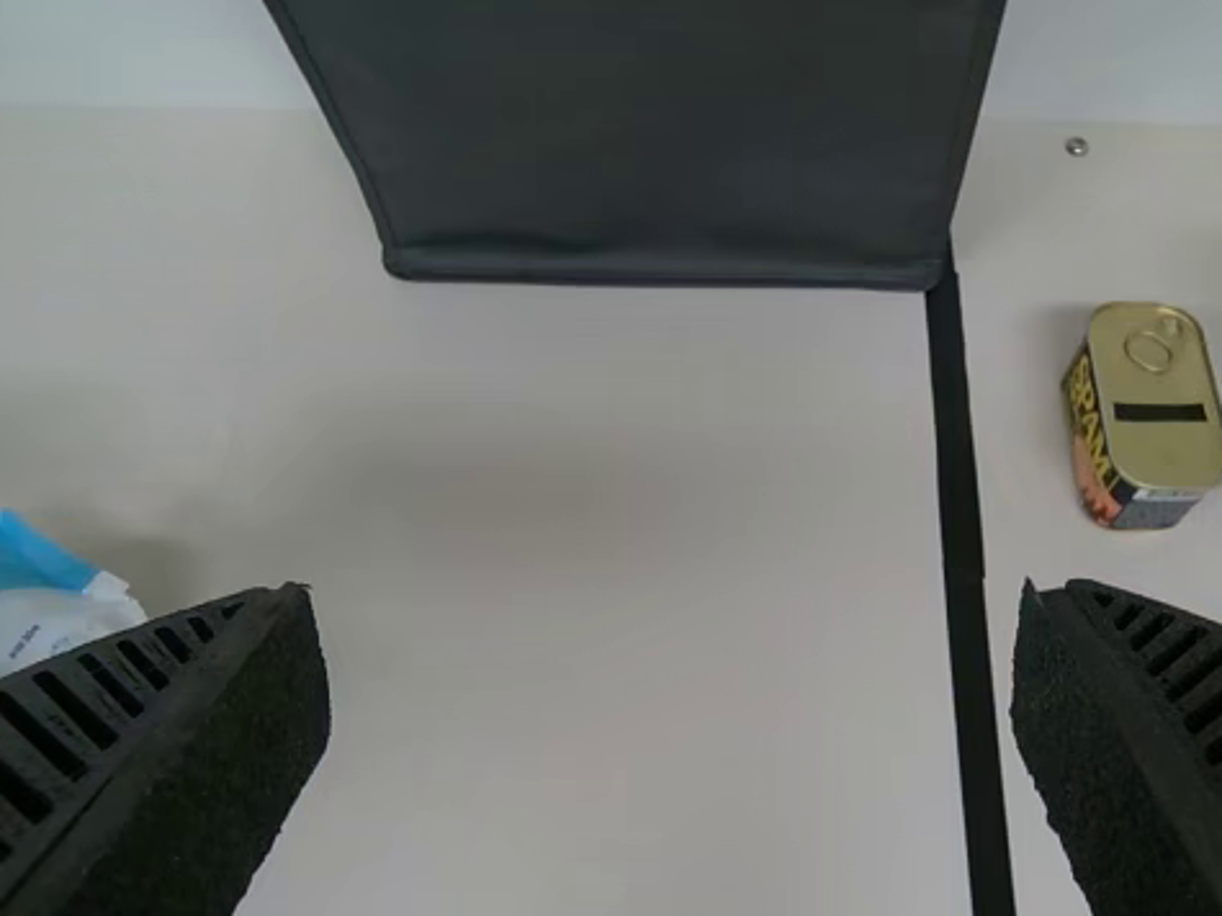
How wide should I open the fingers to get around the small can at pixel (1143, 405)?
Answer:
6.6 centimeters
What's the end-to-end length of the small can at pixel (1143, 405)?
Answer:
10.9 centimeters
